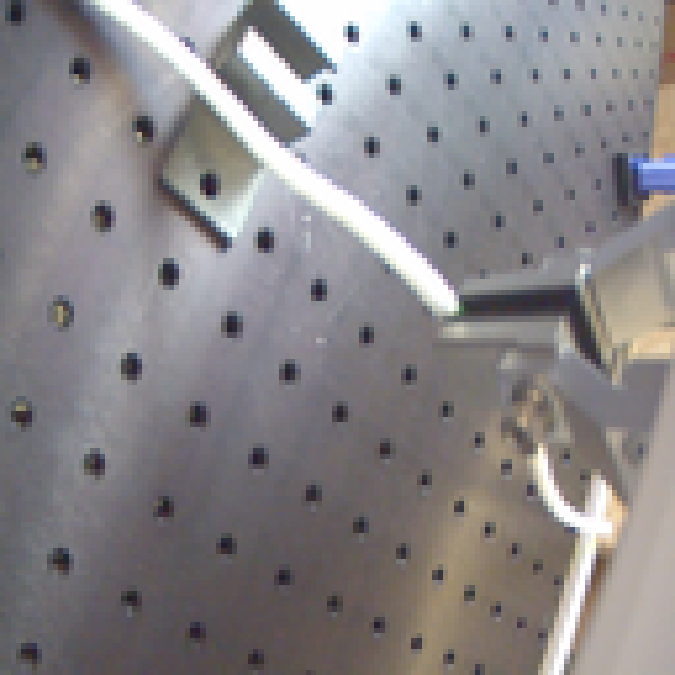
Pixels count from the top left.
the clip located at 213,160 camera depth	0.169m
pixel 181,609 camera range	0.170m
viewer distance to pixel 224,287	0.176m
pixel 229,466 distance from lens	0.179m
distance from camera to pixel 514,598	0.272m
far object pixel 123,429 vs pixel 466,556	Pixel 466,556
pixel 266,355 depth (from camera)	0.186m
